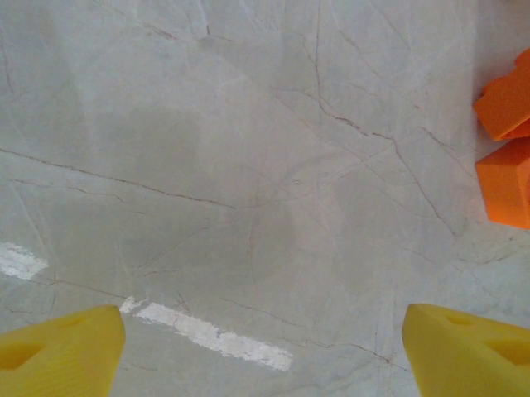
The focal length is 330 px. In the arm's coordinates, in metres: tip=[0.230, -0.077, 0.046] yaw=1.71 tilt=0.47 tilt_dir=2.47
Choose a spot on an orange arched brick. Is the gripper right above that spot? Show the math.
Orange arched brick: pixel (503, 171)
Going straight down, the gripper lands at: (233, 282)
Gap right in the image ≈ 0.116 m
Gap up in the image ≈ 0.039 m
Image right, in the arm's axes = (cos(yaw), sin(yaw)) = (cos(1.71), sin(1.71)) = (-0.139, 0.990)
Image up, in the arm's axes = (-sin(yaw), cos(yaw)) = (-0.990, -0.139)
Move = gap right · image right + gap up · image up = 0.116 · (-0.139, 0.990) + 0.039 · (-0.990, -0.139) = (-0.055, 0.109) m
Goal = tip + move = (0.230, -0.077) + (-0.055, 0.109) = (0.175, 0.032) m
Distance to move = √((-0.055)² + 0.109²) = 0.122 m
Lined up (within 0.02 m)? 0.122 ≥ 0.02, so no
